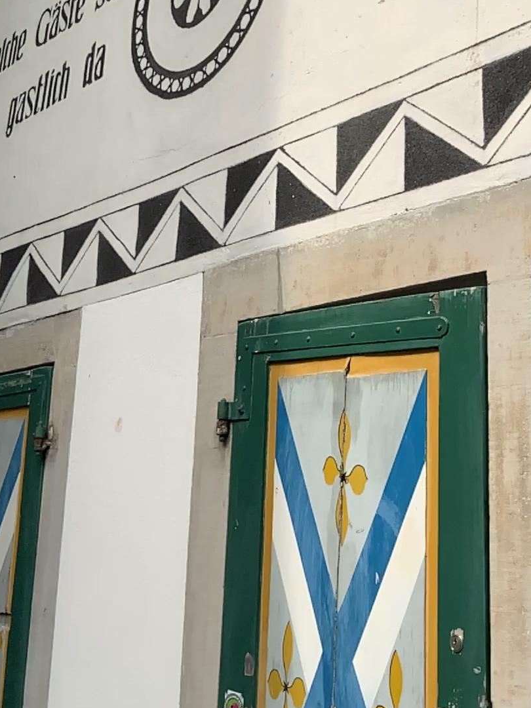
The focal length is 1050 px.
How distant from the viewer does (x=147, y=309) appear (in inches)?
109

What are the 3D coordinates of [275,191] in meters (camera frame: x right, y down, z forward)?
(0.02, -0.37, 2.38)

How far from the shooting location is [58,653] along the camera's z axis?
2949 millimetres

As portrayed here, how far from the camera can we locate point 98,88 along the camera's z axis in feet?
10.4

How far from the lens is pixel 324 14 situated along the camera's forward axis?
232cm

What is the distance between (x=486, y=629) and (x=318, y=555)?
47 centimetres

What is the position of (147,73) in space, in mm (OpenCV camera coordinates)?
(-337, -794, 2951)

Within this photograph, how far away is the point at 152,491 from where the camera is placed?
2.62m

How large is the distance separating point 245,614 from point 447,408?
76 centimetres

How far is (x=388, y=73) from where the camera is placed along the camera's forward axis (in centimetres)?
211

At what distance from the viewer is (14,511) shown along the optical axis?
3221 mm

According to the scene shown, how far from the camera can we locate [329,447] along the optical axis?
2.14 meters

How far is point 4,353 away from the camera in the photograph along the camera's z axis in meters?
3.47

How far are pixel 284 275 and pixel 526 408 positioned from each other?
75cm

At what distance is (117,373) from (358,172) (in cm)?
101

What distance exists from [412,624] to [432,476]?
10.3 inches

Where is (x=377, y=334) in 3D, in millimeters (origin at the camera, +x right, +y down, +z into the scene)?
(220, -38, 2046)
